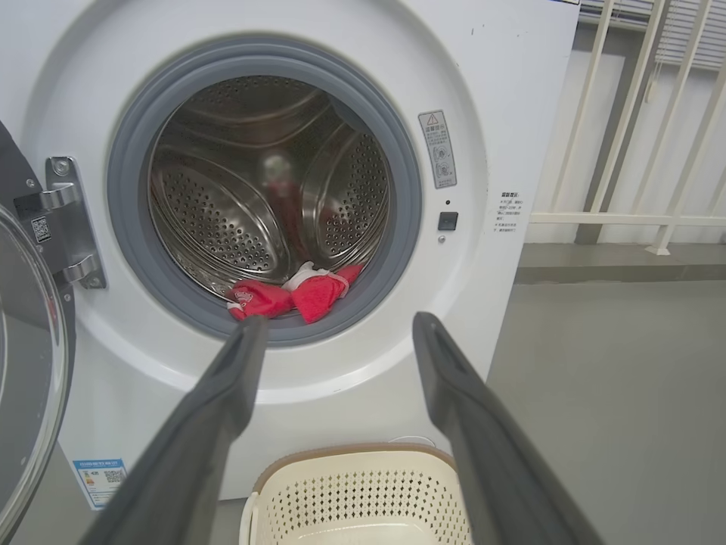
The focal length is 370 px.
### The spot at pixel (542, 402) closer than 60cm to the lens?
no

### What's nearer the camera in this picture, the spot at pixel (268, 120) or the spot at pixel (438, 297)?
spot at pixel (438, 297)

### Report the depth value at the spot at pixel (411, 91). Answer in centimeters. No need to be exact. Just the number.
39

